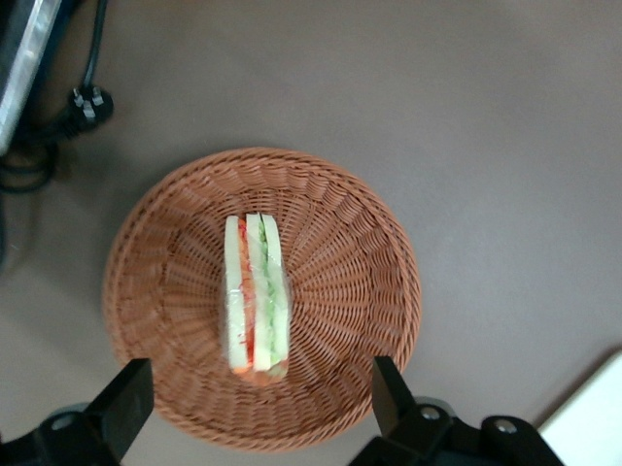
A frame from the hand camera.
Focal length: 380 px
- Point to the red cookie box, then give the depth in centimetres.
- I don't see any red cookie box in this image.
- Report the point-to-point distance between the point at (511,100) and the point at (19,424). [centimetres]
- Just about 62.4 centimetres.
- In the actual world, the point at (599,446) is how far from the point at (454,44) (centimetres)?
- Roughly 48.4 centimetres in a straight line.
